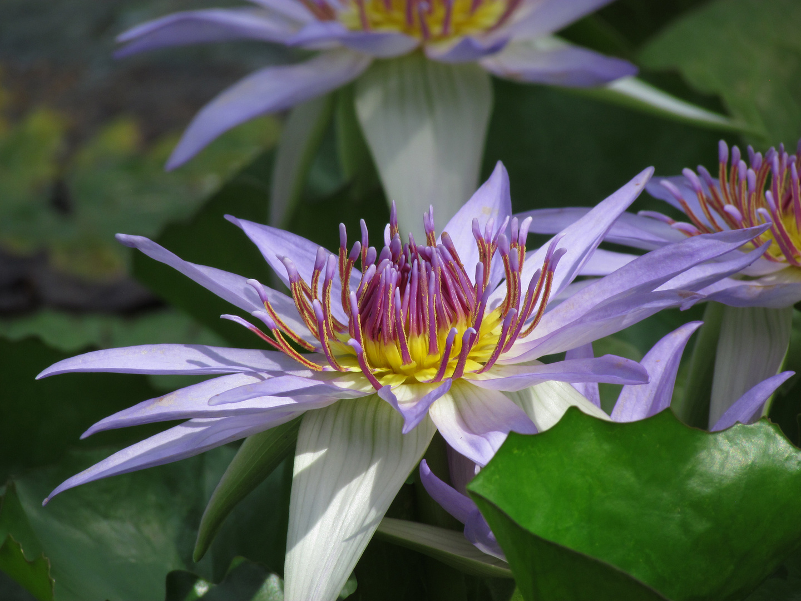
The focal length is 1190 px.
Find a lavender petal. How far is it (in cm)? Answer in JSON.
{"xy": [174, 446], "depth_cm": 18.5}
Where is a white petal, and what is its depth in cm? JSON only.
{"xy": [424, 133], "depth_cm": 28.1}
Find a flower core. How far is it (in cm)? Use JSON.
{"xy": [414, 304], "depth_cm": 19.6}
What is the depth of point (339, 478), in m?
0.184
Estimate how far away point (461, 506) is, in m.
0.182
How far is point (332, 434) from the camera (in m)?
0.188
